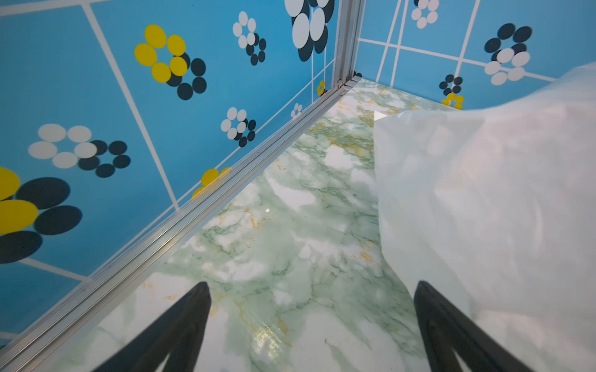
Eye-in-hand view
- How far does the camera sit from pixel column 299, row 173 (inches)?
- 10.8 in
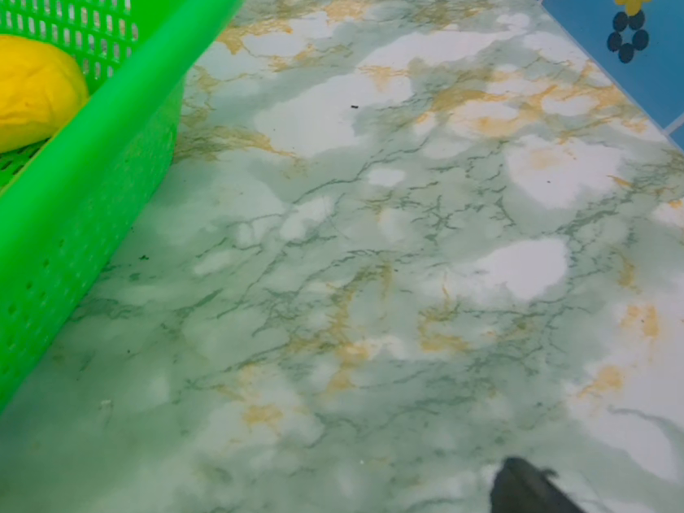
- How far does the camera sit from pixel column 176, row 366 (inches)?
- 7.4 in
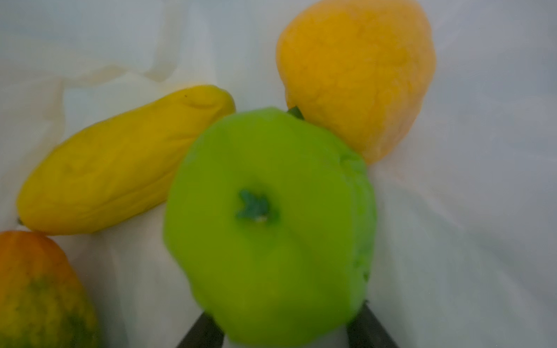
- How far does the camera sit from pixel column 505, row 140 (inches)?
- 4.5 in
